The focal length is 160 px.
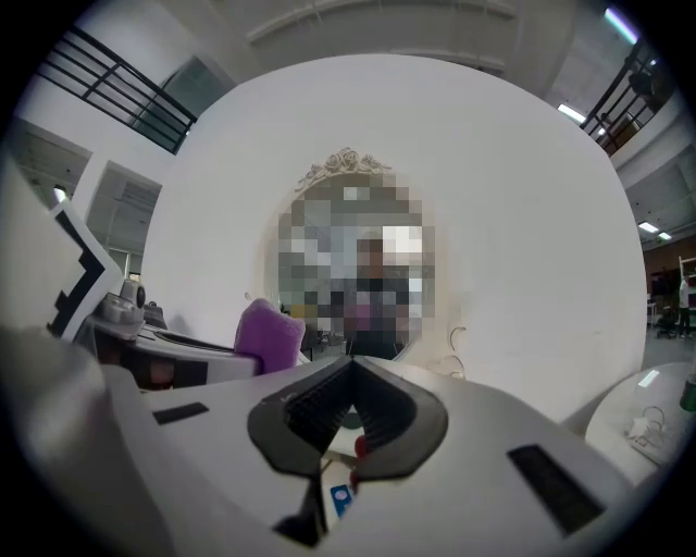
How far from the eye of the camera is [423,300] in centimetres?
38.2

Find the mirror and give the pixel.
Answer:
(353, 272)

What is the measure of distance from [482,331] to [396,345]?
0.211m

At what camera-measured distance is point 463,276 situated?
33.1cm

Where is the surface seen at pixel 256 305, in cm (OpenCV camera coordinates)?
(-9.3, 2.7, 14.5)

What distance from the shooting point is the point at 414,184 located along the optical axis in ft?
1.254

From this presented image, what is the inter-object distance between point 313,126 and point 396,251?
0.567m

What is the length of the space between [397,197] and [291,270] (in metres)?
0.370

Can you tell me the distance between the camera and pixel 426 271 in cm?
38.6

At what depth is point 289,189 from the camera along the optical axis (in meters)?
0.467

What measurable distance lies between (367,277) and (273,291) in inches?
11.26

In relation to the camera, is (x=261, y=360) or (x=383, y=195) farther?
(x=383, y=195)

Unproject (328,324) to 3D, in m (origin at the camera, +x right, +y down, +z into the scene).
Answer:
(-0.064, 0.134, 0.450)

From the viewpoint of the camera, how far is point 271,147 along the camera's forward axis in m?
0.512

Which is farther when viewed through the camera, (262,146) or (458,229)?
(262,146)

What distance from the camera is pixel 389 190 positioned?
1.354 ft

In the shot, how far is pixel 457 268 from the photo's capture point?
336 millimetres
